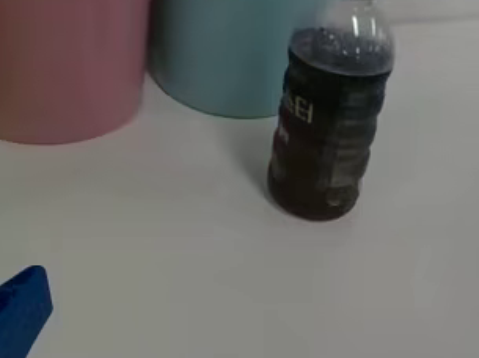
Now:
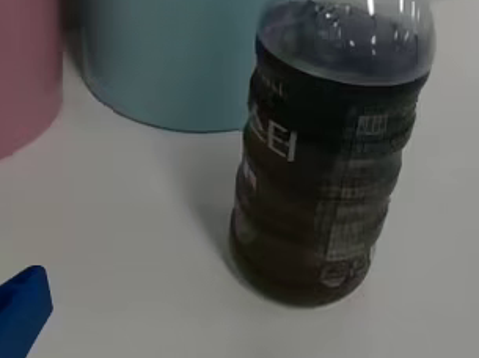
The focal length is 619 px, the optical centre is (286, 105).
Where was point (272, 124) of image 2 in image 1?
[298, 99]
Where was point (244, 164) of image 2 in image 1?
[279, 127]
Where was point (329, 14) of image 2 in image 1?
[332, 36]
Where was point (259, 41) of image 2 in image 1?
[291, 50]
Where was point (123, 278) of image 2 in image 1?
[200, 202]
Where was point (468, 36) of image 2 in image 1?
[438, 52]
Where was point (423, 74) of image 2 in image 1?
[387, 71]
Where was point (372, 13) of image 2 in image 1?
[357, 35]
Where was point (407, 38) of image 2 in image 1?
[377, 49]
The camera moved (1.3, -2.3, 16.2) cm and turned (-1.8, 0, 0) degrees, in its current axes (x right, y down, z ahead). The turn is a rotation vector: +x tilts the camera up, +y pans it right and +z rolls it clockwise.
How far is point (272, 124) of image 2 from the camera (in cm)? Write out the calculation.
In image 1: (298, 99)
Lens distortion: small
With the camera's turn undone = (298, 99) rotated by (1.8, 0, 0) degrees = (298, 80)
Shift in y = 80 − 124 = -44 px
Pixels from centre = 80 − 105 = -25 px
Depth = (focal length × move down − pixels from centre × move ahead) / shift = (619 × (-2.3) − (-25) × 16.2) / (-44) = (-1423.7 − (-405)) / (-44) = -1018.7 / (-44) = 23.2 cm
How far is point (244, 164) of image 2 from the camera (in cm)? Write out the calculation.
In image 1: (279, 127)
Lens distortion: small
With the camera's turn undone = (279, 127) rotated by (1.8, 0, 0) degrees = (279, 108)
Shift in y = 108 − 164 = -56 px
Pixels from centre = 108 − 105 = 3 px
Depth = (focal length × move down − pixels from centre × move ahead) / shift = (619 × (-2.3) − 3 × 16.2) / (-56) = (-1423.7 − 48.6) / (-56) = -1472.3 / (-56) = 26.3 cm
